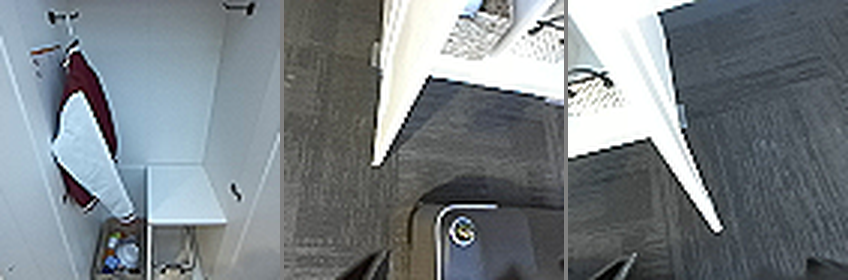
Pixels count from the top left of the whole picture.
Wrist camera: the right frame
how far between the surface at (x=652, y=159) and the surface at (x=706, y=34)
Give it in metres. 0.632
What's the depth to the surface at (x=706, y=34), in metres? 1.174
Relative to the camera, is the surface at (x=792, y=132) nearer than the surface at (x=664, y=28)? yes
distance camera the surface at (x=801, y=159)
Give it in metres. 0.845
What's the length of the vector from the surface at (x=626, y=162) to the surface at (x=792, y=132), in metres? 0.584
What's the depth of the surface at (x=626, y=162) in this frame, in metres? 0.917
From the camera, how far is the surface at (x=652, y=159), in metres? 0.910
